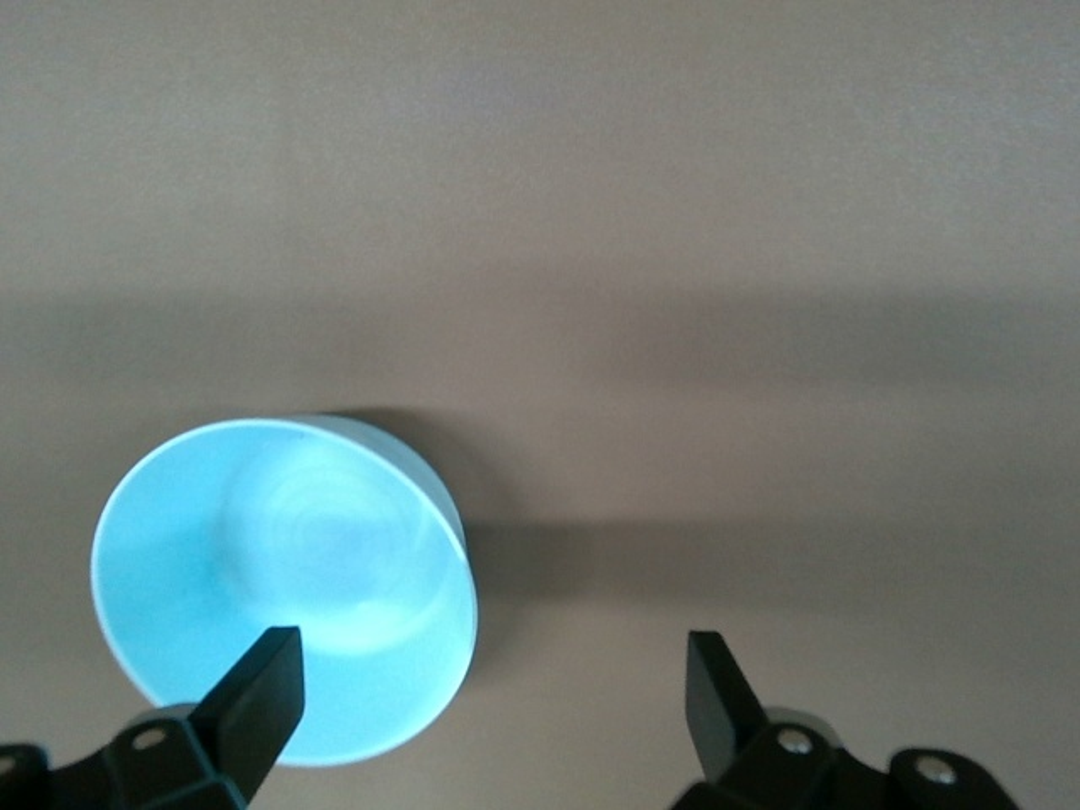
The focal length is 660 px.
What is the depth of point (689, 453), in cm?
22.4
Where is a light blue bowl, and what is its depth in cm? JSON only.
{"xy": [309, 522], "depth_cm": 23.7}
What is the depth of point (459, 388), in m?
0.22
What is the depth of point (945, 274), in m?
0.20
